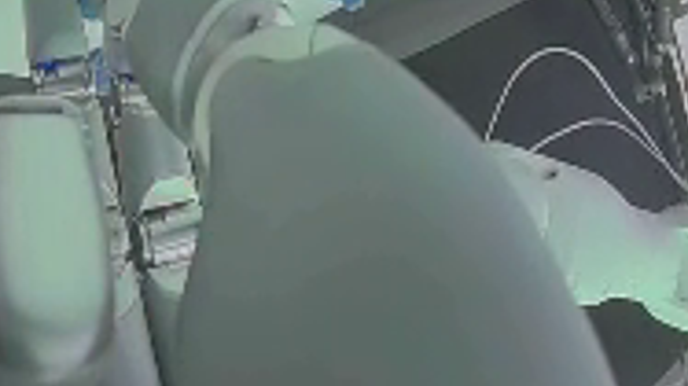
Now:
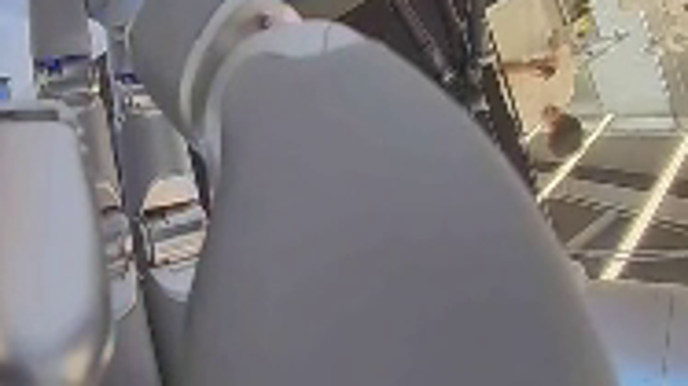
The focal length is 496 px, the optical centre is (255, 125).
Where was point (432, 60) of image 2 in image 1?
[618, 45]
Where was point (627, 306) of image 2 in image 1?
out of view
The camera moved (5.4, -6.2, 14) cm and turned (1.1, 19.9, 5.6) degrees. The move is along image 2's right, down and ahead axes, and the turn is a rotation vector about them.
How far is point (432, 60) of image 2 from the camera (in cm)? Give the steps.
Match in image 1: (618, 45)
Lens distortion: too large to triangulate
Estimated depth ≈ 71.4 cm
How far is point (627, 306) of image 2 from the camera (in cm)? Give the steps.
Match in image 1: out of view, so can't triangulate
Estimated depth ≈ 39.3 cm
